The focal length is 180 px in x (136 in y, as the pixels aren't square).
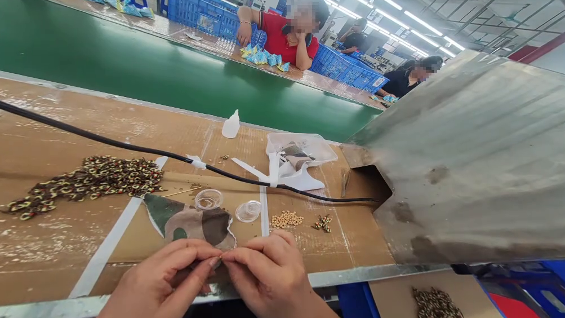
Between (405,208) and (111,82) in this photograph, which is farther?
(111,82)

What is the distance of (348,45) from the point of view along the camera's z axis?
288.1cm

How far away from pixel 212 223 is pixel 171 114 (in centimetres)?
32.0

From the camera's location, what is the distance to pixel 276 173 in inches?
13.43

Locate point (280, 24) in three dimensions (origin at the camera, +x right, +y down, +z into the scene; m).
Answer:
(-0.015, -1.101, 0.975)

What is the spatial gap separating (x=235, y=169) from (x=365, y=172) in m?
0.374

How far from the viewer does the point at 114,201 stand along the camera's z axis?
0.263 m

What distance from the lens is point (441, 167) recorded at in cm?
32.9

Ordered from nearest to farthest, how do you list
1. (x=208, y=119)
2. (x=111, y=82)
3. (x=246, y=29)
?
(x=208, y=119), (x=111, y=82), (x=246, y=29)

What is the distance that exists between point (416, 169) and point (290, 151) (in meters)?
0.260

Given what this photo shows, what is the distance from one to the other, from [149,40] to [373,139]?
1.034 meters

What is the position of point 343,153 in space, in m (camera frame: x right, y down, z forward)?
(0.196, -0.027, 0.577)

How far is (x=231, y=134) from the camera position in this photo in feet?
1.339

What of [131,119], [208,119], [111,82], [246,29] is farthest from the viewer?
[246,29]

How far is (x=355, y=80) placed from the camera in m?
1.369

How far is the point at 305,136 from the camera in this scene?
0.483 metres

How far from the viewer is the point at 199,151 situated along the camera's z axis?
368mm

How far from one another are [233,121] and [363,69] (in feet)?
4.695

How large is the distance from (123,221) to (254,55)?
3.384ft

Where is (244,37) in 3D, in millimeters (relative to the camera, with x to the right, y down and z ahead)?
(-209, -877, 879)

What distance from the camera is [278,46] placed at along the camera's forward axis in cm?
104.0

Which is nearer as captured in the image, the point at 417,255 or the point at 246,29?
the point at 417,255
